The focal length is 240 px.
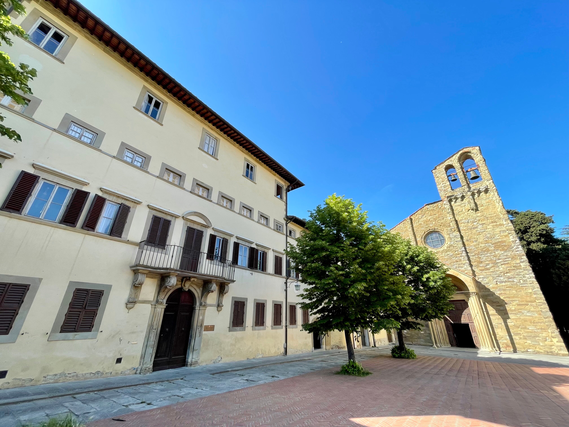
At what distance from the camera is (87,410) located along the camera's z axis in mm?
5363

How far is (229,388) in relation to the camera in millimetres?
7617

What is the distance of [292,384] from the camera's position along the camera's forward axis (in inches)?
329

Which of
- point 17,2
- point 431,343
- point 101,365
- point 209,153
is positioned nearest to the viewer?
point 17,2

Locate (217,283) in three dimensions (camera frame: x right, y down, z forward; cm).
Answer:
(-362, 374, 1269)

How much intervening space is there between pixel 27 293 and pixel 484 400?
45.9 ft

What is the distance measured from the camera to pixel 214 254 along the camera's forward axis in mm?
13188

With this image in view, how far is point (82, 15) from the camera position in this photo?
34.8 ft

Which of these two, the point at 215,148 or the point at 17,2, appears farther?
the point at 215,148

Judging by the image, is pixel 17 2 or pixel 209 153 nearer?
pixel 17 2

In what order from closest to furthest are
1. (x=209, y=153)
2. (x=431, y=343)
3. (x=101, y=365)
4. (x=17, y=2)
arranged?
(x=17, y=2) → (x=101, y=365) → (x=209, y=153) → (x=431, y=343)

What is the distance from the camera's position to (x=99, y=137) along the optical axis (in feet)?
33.0

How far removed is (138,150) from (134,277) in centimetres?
593

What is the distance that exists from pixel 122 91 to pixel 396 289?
52.6 ft

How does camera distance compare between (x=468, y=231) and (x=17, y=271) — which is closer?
(x=17, y=271)

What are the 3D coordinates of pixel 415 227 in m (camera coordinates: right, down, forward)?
(16.10, 1.73, 29.05)

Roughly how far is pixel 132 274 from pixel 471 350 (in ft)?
92.4

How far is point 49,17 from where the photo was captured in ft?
33.0

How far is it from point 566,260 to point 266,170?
1166 inches

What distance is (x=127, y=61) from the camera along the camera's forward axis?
1216cm

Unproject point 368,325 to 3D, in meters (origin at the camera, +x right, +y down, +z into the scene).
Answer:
(3.79, 5.04, 10.67)

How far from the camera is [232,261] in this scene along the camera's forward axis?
13.9 m

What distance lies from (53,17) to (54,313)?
12.2 m
